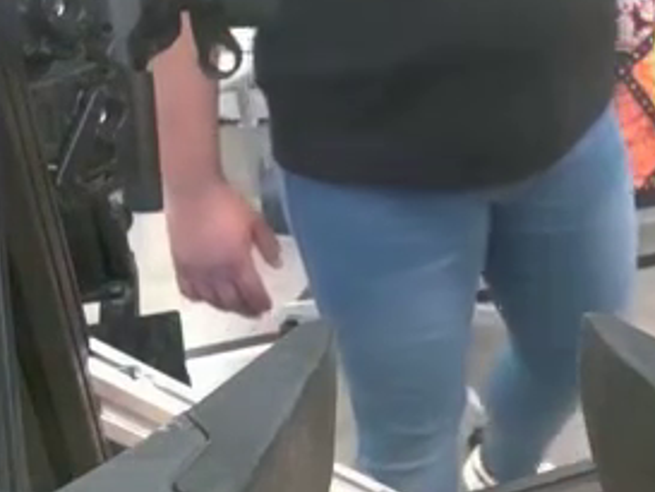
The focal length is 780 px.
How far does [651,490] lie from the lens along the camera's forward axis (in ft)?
0.27

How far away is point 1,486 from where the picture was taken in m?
0.16

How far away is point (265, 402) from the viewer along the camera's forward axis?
7.8 cm

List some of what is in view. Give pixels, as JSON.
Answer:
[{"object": "person", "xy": [411, 63]}]

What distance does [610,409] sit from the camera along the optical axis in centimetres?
9.2

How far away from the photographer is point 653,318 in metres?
1.74

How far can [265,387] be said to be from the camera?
8.2 cm

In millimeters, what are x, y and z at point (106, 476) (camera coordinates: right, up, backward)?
(-17, -18, -64)

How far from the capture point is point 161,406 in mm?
256

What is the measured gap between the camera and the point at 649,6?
1.86m
